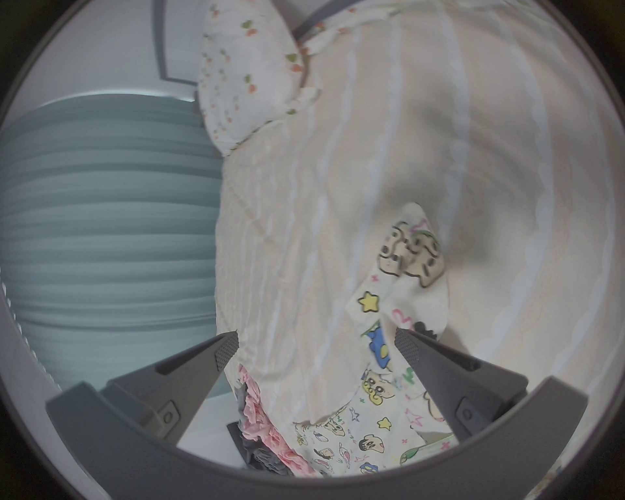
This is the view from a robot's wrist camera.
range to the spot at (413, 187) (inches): 5.3
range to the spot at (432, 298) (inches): 4.3
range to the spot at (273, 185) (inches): 13.0
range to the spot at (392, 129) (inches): 5.6
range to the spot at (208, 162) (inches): 39.4
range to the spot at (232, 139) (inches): 19.7
